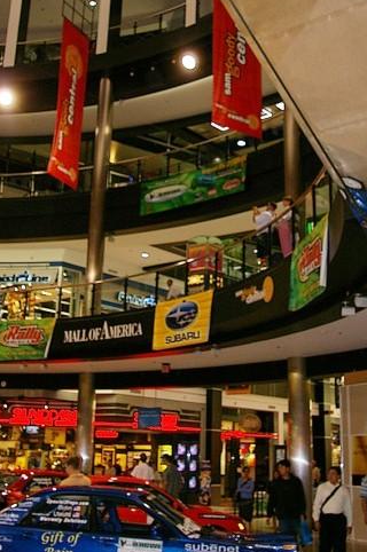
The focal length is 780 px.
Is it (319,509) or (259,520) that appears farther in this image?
(259,520)

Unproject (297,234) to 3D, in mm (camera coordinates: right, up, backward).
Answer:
(1883, 693, -12918)

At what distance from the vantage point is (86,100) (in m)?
24.9

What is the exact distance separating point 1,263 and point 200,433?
31.4 feet

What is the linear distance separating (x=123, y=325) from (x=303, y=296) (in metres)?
7.85

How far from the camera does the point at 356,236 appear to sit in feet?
31.0

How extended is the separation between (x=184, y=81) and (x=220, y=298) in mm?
9670

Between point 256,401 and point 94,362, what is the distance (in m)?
13.3

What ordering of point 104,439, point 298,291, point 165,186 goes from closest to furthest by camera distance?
point 298,291
point 165,186
point 104,439

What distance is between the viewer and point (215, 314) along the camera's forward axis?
607 inches

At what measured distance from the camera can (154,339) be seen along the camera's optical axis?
16.7 m

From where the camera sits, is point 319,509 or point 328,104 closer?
point 328,104

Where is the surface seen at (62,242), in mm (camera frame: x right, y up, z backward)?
(-4194, 1185, -27295)

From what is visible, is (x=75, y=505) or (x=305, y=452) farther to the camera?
(x=305, y=452)

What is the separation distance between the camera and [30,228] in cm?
2544

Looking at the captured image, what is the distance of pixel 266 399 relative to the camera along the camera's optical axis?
32.6m

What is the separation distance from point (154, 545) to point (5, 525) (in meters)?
1.67

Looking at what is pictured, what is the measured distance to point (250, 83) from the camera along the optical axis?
50.6 feet

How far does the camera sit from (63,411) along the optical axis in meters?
26.2

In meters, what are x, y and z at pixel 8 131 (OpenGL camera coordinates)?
(-6.26, 5.19, -27.81)

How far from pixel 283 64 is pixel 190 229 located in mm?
21799

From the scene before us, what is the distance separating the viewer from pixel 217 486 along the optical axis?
27716 mm

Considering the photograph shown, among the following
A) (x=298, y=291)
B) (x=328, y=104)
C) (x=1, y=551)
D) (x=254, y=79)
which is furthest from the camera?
(x=254, y=79)
